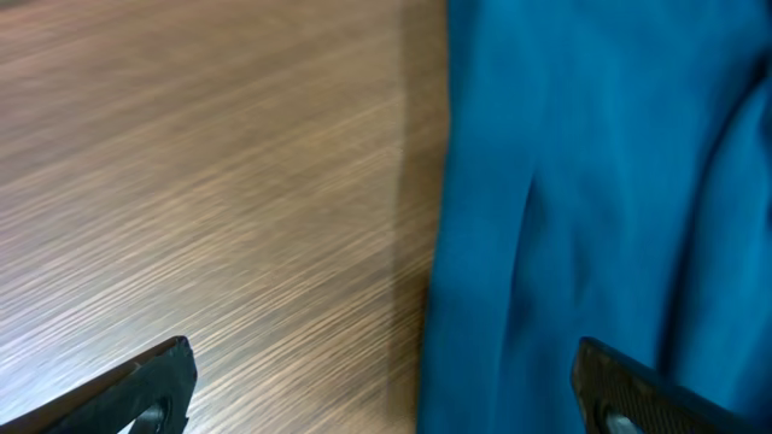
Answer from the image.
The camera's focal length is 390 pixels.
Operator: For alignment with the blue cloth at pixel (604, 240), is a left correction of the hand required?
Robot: Nope
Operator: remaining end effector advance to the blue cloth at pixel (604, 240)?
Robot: The blue cloth at pixel (604, 240) is 12.7 cm ahead.
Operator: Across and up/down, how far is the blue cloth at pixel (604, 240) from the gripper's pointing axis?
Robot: Aligning the claw with the blue cloth at pixel (604, 240) in the gripper frame takes 12.7 cm to the right and 3.9 cm down.
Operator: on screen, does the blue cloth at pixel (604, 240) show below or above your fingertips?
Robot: In the image, the blue cloth at pixel (604, 240) is above the fingertips.
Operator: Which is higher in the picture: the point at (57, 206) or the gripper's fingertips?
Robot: The point at (57, 206) is higher in the picture.
